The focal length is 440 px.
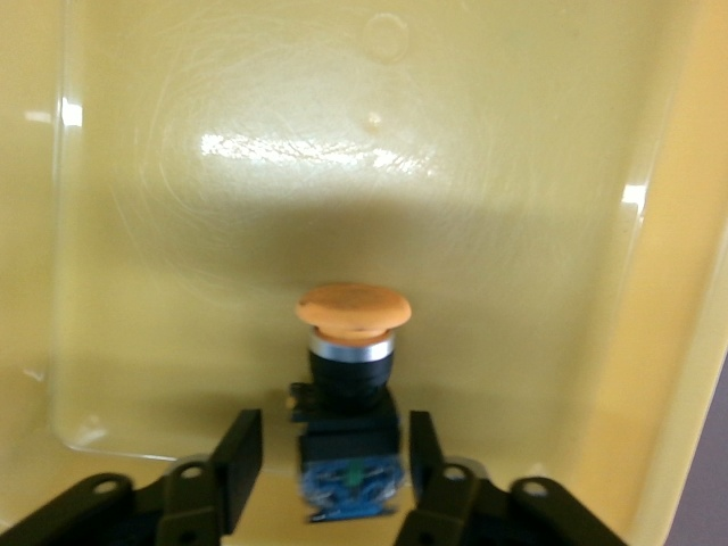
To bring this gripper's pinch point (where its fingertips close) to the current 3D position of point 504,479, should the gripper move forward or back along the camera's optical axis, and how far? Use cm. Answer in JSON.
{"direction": "forward", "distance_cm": 2.5}

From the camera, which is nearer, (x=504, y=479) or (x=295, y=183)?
(x=295, y=183)

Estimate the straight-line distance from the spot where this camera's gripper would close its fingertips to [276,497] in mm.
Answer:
41

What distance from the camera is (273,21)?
15.0 cm

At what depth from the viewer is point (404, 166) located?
6.38 inches

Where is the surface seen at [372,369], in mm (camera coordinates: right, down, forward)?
(2, 31, 147)

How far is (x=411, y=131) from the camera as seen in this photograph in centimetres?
16.0

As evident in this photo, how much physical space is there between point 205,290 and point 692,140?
7.36 inches

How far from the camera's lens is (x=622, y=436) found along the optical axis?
175mm

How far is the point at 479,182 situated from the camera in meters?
0.165

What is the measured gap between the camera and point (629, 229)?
17.1 cm

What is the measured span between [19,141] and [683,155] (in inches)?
9.06

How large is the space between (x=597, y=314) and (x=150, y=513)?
0.167 metres

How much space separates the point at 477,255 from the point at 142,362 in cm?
13.6

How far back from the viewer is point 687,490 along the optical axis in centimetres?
19.5

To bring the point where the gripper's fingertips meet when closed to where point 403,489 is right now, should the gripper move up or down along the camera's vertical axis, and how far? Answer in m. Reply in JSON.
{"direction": "down", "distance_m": 0.028}

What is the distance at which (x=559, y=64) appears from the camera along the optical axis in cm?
15.8

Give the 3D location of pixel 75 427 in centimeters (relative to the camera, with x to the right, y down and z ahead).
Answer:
(-11.6, 6.1, 17.3)

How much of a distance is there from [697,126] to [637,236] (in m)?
0.043

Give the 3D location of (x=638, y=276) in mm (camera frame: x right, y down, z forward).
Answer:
(106, 1, 170)

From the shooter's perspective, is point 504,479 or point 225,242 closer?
point 225,242

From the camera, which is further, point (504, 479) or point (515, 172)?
point (504, 479)

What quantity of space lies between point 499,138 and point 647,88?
0.191 feet

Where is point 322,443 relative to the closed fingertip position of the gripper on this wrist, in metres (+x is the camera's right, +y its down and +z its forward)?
(-0.004, -0.003, -0.014)

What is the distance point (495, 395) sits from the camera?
0.181m
